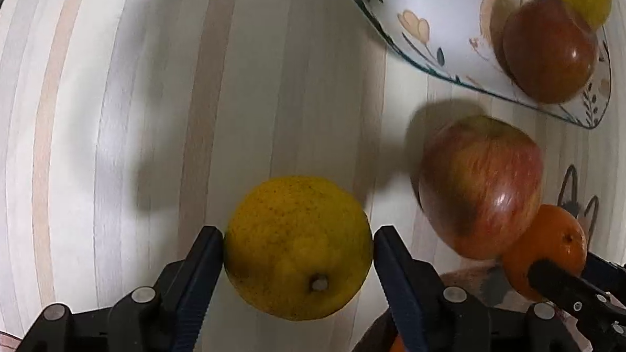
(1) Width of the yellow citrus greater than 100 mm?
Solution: no
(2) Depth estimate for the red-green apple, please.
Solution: 106 mm
